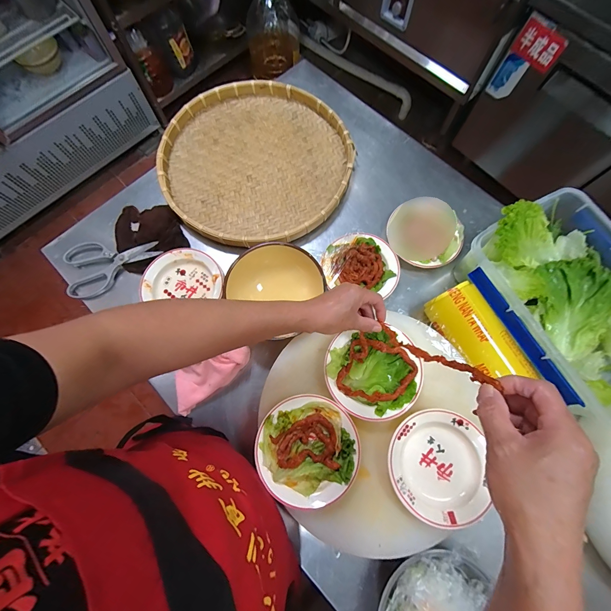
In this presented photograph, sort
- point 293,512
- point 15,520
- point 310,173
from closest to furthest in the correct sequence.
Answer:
point 15,520 < point 293,512 < point 310,173

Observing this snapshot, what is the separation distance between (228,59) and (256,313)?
5.547ft

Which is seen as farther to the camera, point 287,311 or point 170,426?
point 170,426

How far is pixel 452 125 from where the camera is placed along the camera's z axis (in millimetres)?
1393

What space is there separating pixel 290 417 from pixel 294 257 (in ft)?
0.95

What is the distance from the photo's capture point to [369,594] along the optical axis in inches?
18.37

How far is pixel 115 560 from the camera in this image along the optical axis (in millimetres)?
160

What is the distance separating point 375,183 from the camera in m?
0.67

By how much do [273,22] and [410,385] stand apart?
162.6cm

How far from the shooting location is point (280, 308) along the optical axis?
0.37 meters

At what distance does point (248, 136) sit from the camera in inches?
27.39

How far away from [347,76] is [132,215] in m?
1.52

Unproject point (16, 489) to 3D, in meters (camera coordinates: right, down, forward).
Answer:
(-0.158, 0.101, 0.161)

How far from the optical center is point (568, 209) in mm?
527

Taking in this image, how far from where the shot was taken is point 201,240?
62.5cm

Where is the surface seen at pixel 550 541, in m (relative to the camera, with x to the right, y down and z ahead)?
(0.157, 0.151, 0.188)

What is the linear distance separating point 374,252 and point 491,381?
38.0 cm

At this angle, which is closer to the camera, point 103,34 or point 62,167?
point 103,34

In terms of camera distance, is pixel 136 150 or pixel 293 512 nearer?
pixel 293 512

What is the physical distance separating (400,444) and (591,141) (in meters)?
1.83

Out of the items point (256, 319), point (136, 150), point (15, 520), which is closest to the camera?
point (15, 520)

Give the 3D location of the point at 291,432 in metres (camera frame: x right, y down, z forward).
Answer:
(-0.022, 0.195, 0.450)

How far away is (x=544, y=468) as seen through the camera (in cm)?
20.1
